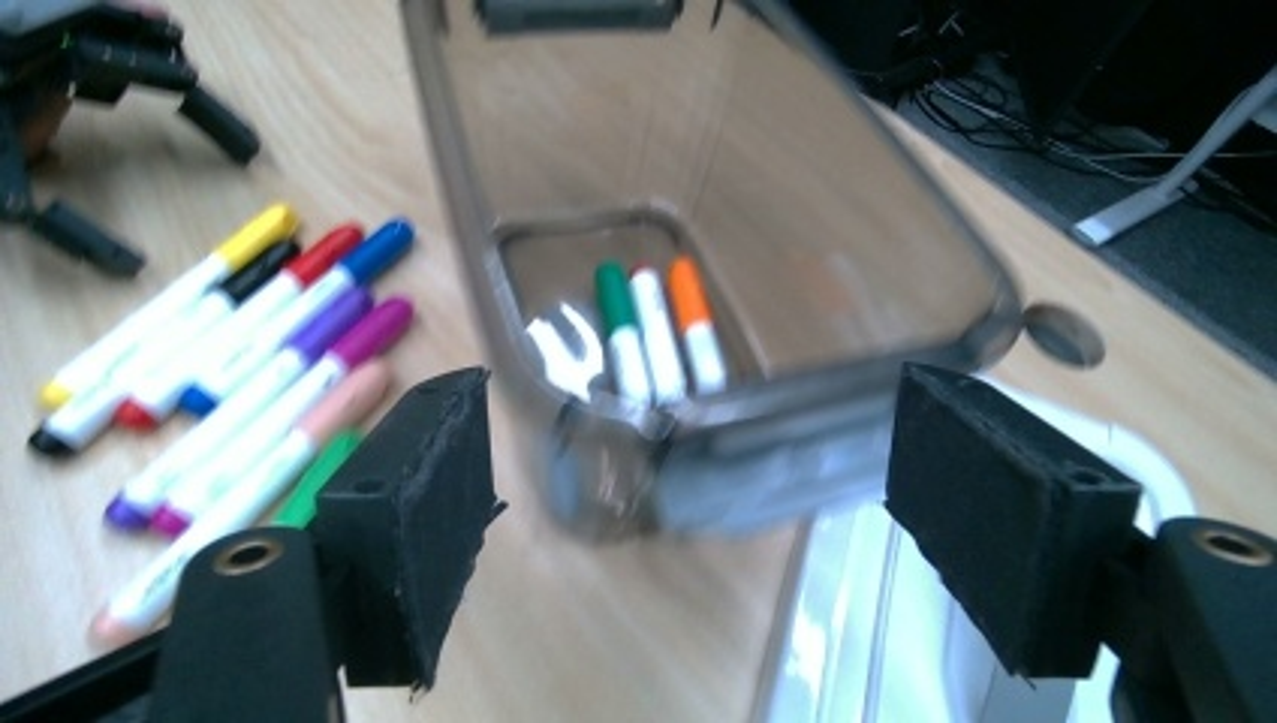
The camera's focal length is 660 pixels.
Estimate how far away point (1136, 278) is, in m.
1.479
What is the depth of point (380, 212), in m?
0.360
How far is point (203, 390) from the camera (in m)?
0.267
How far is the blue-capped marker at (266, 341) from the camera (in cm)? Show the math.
Real size ≈ 13.3 cm
Edge pixels: (182, 409), (411, 226)
Apparent size = √((411 - 182)² + (409 - 226)²) = 293 px
Depth = focal length · real size / apparent size = 660 · 13.3 / 293 = 30.0 cm
